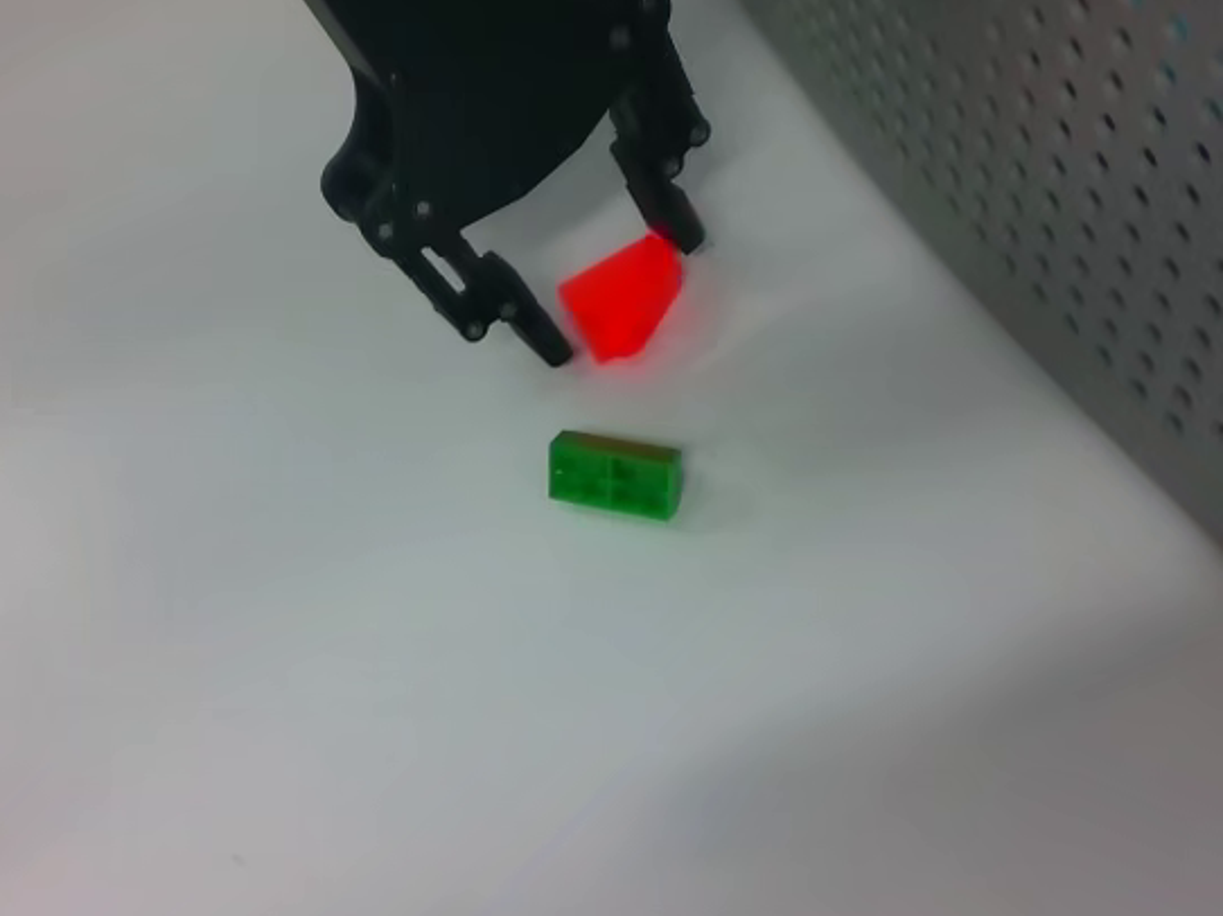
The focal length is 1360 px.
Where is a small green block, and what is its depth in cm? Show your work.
Position in the image: (603, 474)
Opposite edges: (552, 463), (681, 487)
Size in pixels = √((681 − 552)² + (487 − 463)²) = 131 px
Physical size ≈ 3.3 cm
Depth = focal length × physical size / size in pixels = 1360 × 3.3 / 131 = 34.3 cm
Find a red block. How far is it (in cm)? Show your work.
Position in the image: (619, 301)
Opposite edges: (577, 331), (683, 271)
Size in pixels = √((683 − 577)² + (331 − 271)²) = 122 px
Physical size ≈ 3.3 cm
Depth = focal length × physical size / size in pixels = 1360 × 3.3 / 122 = 36.8 cm
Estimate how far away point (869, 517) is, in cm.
32.3
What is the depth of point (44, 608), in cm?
36.8
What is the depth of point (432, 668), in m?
0.331
